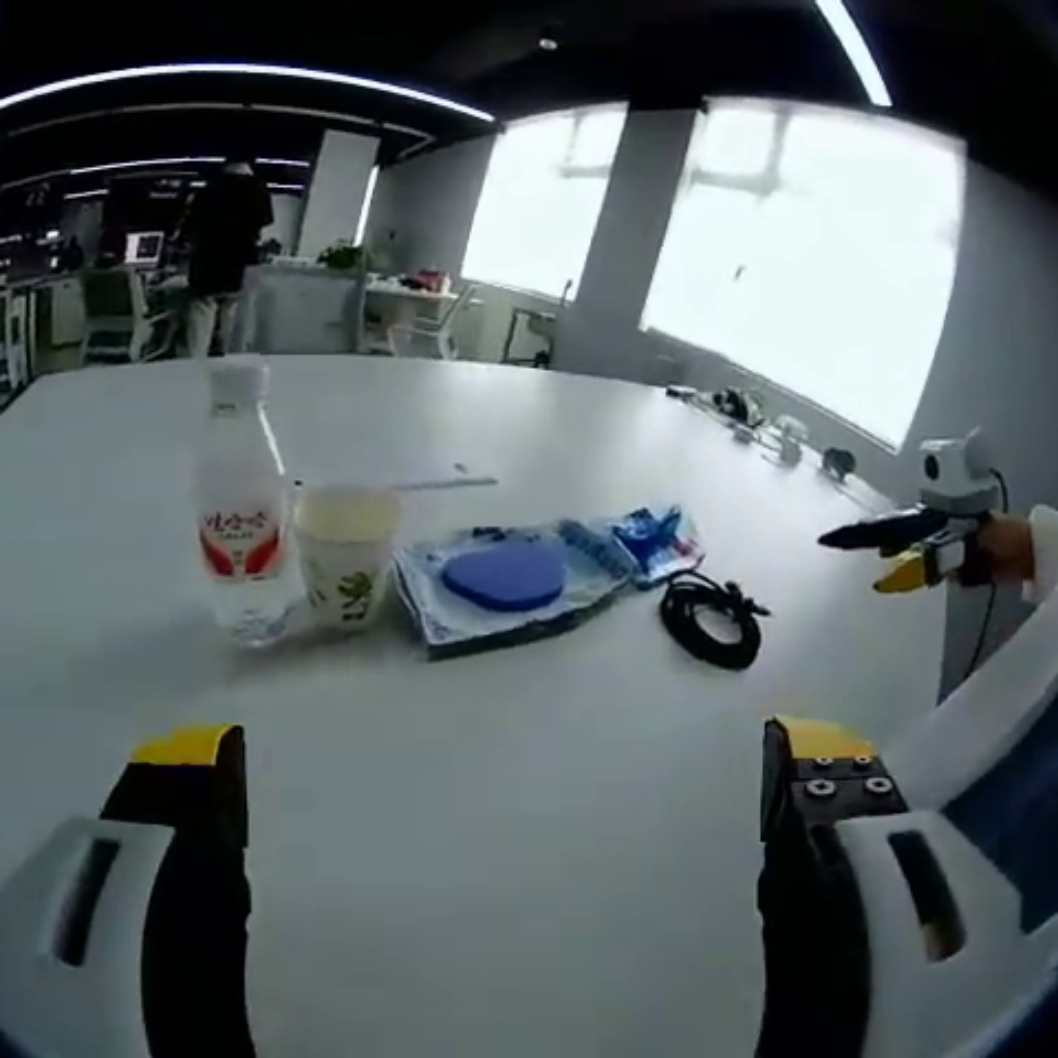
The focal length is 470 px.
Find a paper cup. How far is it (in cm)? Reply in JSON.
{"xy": [340, 519], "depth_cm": 29.0}
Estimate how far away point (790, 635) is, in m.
0.411
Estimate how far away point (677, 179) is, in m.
2.194
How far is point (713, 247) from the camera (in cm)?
218.9
